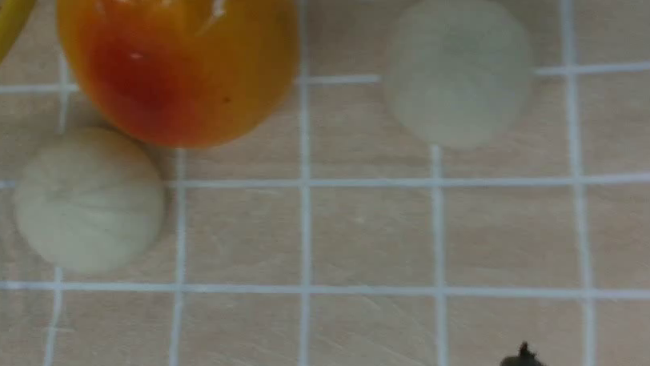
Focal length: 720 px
**Judging by depth only, is the spot at (102, 9) nearer to the viewer than the spot at (124, 362)?**
yes

**is the spot at (511, 8) closer than 70 centimeters to the camera**
yes

**Work out how far the spot at (515, 303) is from the spot at (124, 362). Give it in cm.**
14.5

